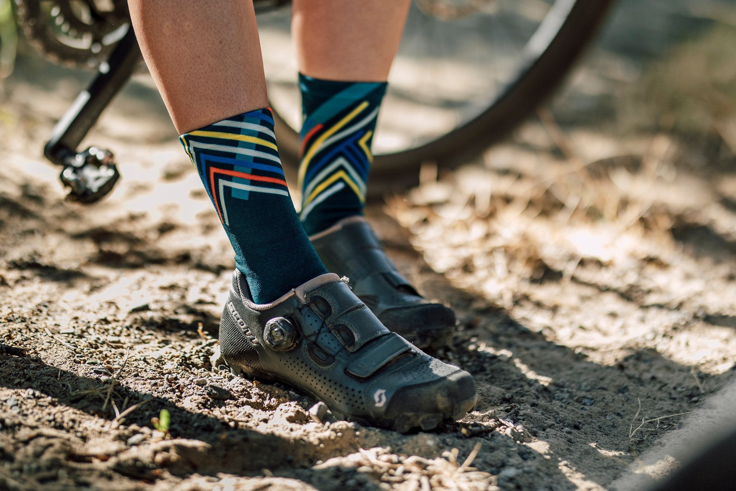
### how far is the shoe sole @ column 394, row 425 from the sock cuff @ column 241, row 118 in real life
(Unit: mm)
I'd say 321 mm.

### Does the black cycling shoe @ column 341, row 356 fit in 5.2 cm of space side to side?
no

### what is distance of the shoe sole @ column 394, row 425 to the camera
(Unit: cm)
Maybe 79.2 cm.

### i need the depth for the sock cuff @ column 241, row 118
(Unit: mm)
Maybe 804 mm.

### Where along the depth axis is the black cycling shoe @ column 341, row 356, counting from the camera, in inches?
About 32.1 in.

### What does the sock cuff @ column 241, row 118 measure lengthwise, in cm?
9.1 cm.

